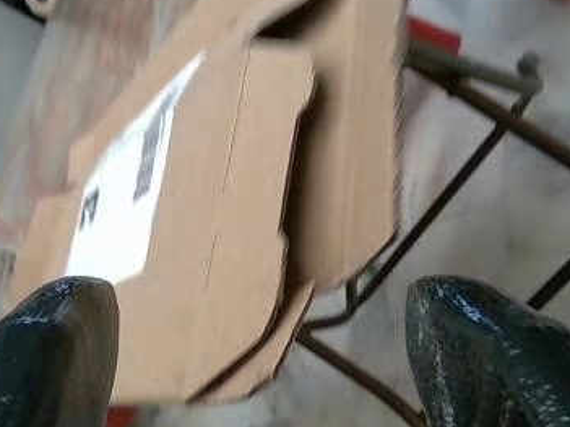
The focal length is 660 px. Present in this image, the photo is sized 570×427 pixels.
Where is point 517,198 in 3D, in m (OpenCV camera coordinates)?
(0.337, -0.020, 1.011)

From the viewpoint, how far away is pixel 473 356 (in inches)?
3.14

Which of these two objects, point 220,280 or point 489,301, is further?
point 220,280

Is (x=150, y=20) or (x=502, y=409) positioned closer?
(x=502, y=409)

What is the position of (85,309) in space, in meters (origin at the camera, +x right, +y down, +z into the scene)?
(-0.026, 0.012, 0.082)

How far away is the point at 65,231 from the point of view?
0.344 m

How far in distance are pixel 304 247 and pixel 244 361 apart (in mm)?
25

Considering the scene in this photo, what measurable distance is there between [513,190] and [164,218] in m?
0.903

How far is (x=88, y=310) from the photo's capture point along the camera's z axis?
3.25 inches

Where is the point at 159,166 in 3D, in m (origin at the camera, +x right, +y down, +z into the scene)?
(-0.043, -0.016, 0.224)

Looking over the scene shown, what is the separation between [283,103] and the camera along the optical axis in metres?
0.148

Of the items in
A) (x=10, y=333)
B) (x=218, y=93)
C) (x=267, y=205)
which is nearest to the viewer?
(x=10, y=333)

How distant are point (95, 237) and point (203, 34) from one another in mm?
92

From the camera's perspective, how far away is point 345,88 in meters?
0.148

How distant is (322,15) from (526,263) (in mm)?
871

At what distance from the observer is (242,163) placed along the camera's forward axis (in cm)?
15.7

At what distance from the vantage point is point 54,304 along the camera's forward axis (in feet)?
0.259

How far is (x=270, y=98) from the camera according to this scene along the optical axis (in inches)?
6.11

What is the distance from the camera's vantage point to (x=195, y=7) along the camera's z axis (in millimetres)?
262

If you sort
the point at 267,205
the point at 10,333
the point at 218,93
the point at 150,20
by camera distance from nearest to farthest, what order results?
the point at 10,333, the point at 267,205, the point at 218,93, the point at 150,20

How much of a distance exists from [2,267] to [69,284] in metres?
0.404

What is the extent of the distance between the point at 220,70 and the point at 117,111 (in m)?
0.144

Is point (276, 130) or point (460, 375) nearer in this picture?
point (460, 375)
